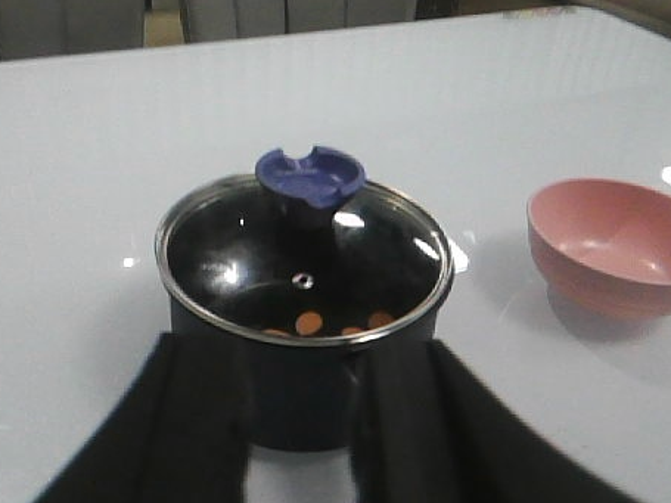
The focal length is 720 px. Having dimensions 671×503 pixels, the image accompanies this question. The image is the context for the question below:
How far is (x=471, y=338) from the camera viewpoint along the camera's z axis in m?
0.493

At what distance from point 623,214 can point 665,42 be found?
23.77 inches

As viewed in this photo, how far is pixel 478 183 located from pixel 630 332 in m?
0.211

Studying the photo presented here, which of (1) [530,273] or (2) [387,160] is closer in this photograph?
(1) [530,273]

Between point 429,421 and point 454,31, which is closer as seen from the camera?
point 429,421

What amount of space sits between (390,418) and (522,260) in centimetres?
49.5

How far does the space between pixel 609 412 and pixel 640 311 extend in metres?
0.071

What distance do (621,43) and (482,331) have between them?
0.706 meters

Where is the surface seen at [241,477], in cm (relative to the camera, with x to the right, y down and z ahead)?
(-1.1, 2.7, 8.9)

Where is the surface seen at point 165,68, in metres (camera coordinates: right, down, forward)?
(-0.203, -0.219, 0.850)

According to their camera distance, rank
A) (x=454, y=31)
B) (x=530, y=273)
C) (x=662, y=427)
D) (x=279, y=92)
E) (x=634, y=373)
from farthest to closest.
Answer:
(x=454, y=31)
(x=279, y=92)
(x=530, y=273)
(x=634, y=373)
(x=662, y=427)

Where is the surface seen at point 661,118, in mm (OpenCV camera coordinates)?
(365, -150, 825)

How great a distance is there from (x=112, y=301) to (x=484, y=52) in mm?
660

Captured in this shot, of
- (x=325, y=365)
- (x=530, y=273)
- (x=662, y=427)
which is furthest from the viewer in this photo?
(x=530, y=273)

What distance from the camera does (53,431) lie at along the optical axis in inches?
16.22

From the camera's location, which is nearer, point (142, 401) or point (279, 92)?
point (142, 401)

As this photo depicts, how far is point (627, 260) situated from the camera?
1.847 feet

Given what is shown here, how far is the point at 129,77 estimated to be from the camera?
0.822 meters

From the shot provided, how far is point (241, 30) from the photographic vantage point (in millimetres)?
1370

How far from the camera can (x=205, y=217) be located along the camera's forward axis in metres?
0.445

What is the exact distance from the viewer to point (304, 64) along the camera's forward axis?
2.926 feet

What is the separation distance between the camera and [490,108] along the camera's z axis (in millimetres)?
817

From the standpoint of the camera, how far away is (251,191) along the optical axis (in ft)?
1.523
